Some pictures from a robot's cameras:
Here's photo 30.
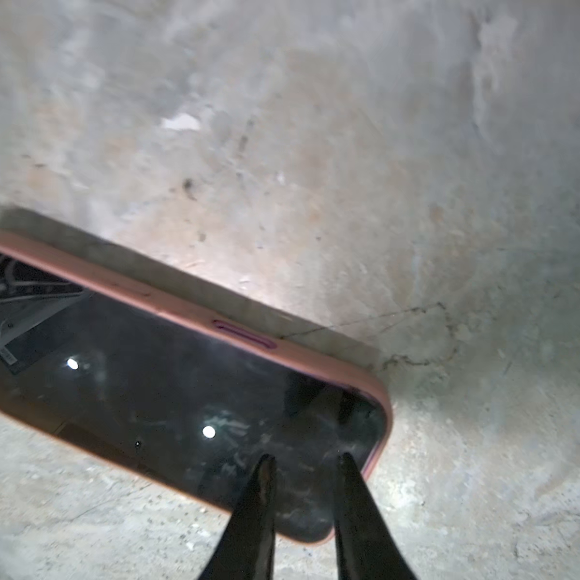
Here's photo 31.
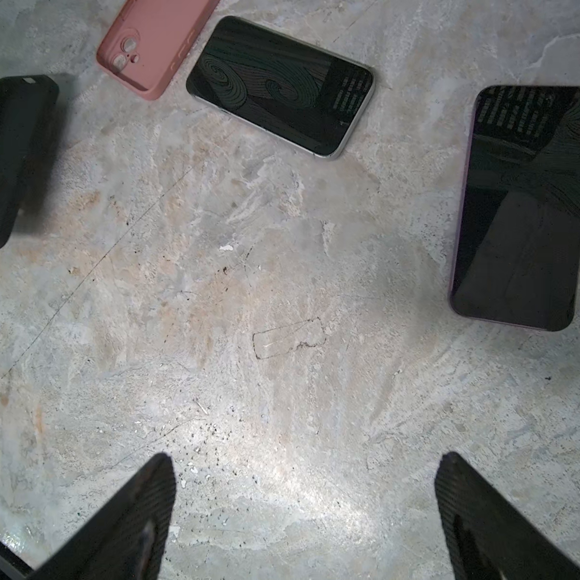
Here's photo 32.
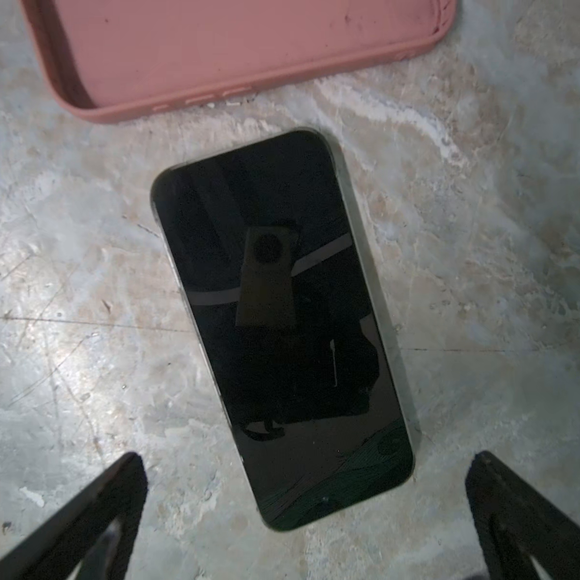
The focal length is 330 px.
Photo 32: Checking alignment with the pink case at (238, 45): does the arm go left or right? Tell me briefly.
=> Pretty sure it's left.
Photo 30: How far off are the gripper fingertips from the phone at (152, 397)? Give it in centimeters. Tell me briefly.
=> The phone at (152, 397) is 5.8 centimetres away.
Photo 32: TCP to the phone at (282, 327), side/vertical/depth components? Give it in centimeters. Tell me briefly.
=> Shift 0.6 centimetres left, 1.5 centimetres up and 4.8 centimetres forward.
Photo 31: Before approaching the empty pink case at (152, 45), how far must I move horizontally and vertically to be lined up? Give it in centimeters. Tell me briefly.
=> Adjust 13.0 centimetres left and 13.6 centimetres up.
